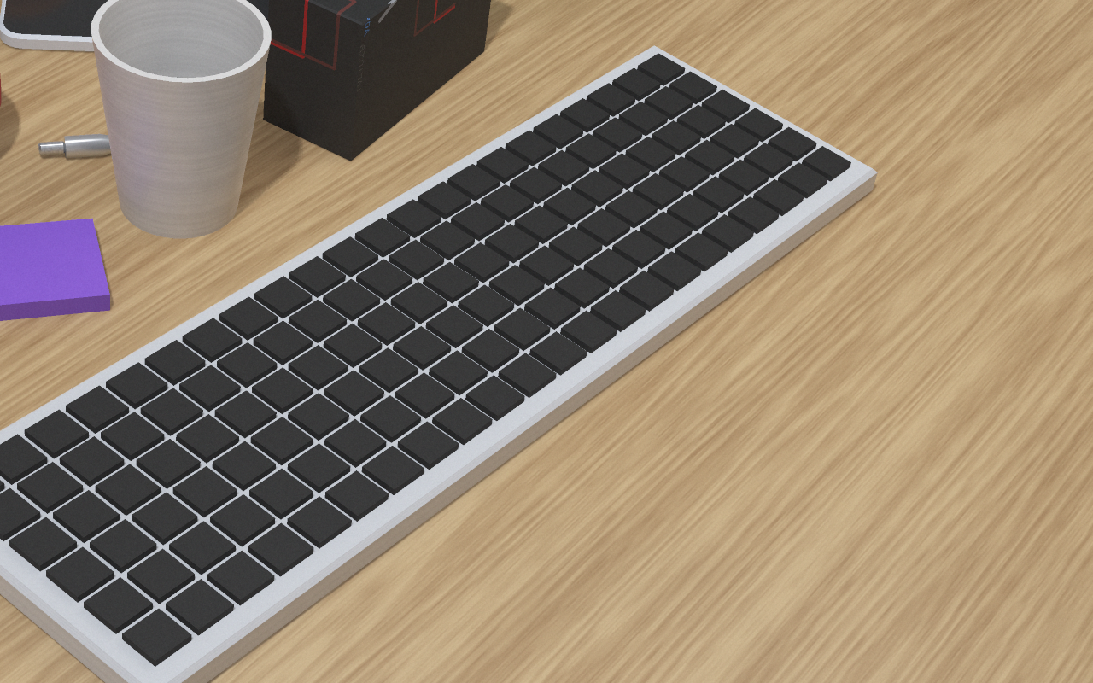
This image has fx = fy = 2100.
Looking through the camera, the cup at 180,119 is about 32.4 inches away.
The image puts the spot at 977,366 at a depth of 34.5 inches.
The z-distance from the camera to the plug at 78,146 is 35.3 inches.
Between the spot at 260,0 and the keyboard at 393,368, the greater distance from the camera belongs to the spot at 260,0.
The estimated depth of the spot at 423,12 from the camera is 36.5 inches.
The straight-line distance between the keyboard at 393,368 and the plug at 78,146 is 7.6 inches.
